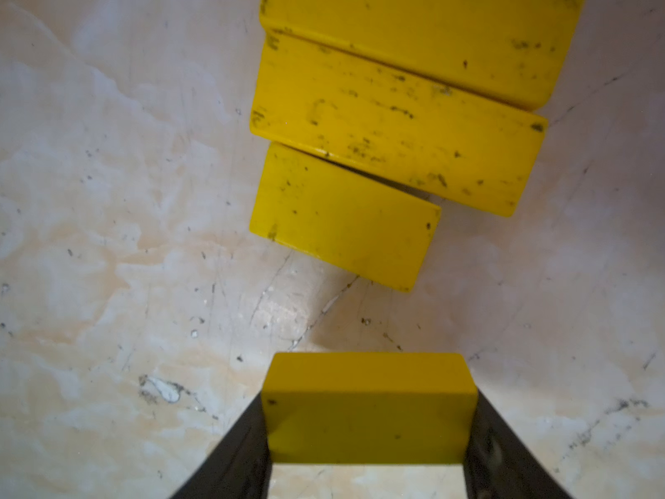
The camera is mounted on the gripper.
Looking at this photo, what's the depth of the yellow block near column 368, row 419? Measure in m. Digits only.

0.080

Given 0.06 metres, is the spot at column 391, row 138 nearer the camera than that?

no

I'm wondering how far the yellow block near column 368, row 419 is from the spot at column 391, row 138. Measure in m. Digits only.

0.080

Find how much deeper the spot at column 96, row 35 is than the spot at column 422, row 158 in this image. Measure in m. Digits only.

0.025

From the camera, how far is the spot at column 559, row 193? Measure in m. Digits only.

0.094

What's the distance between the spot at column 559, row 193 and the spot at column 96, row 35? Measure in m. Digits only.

0.179

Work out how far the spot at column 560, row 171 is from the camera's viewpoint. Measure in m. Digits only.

0.092

